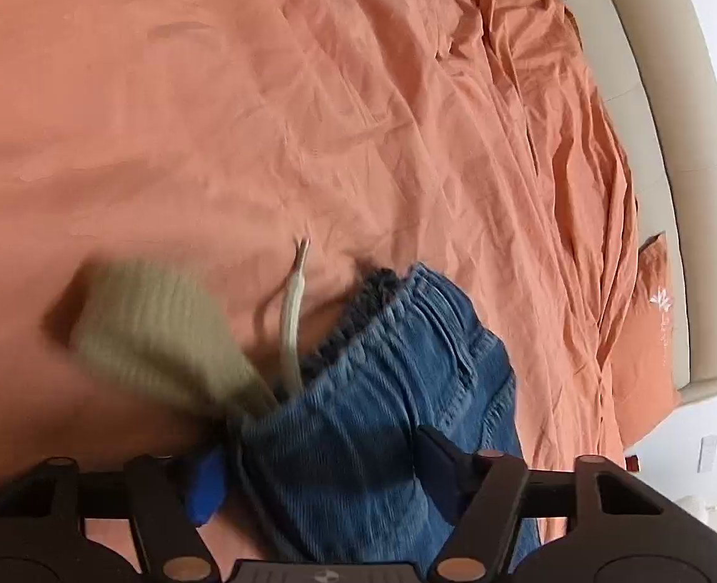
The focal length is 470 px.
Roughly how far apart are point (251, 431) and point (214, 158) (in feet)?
0.27

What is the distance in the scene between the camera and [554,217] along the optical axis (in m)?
0.84

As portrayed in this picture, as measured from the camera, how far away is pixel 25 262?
77 mm

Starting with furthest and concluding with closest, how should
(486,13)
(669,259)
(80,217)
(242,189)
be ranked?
(669,259)
(486,13)
(242,189)
(80,217)

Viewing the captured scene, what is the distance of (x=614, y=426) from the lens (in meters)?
1.17

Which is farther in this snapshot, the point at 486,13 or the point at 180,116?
the point at 486,13

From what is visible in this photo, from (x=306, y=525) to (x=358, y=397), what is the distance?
0.137 feet

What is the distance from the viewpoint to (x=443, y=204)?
29.0cm

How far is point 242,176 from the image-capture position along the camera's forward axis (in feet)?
0.48

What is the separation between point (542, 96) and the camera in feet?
2.44

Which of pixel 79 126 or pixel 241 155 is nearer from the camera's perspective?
pixel 79 126

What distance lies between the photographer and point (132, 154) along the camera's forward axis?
0.11 meters

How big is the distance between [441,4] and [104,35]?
0.56m

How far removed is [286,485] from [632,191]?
3.545 ft

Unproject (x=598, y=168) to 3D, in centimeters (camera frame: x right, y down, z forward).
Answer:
(50.8, -26.4, 86.3)

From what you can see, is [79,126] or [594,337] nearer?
[79,126]

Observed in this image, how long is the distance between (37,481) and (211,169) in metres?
0.10

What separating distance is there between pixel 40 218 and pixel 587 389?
2.981 ft

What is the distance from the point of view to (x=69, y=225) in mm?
88

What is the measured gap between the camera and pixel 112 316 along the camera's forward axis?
3.69 inches

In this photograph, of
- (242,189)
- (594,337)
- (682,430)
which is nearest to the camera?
(242,189)

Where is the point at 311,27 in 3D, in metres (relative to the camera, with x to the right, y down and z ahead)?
(-0.021, -0.129, 0.200)

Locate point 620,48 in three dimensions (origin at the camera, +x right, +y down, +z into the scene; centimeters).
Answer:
(69.2, -64.1, 95.0)
